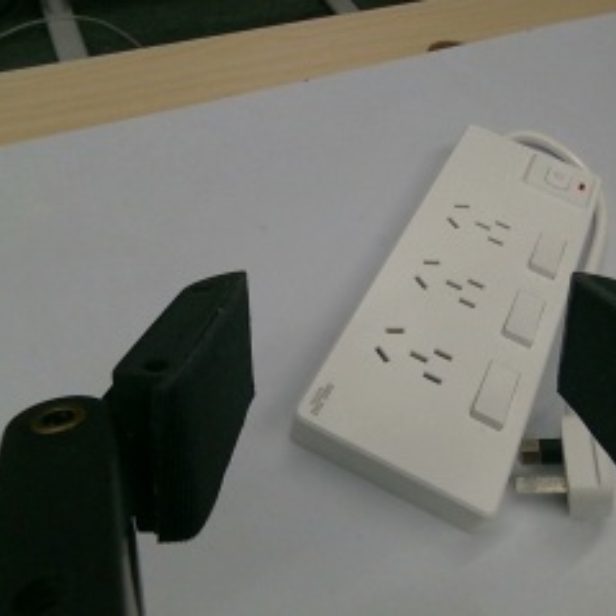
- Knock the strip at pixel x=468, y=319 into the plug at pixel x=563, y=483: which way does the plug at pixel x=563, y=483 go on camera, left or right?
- Right
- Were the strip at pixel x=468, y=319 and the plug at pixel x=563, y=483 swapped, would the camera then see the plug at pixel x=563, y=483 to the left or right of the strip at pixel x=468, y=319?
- Left
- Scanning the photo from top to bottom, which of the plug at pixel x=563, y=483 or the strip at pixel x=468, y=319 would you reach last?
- The plug
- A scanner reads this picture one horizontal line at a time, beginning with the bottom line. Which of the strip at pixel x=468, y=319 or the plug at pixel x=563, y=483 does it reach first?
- The plug
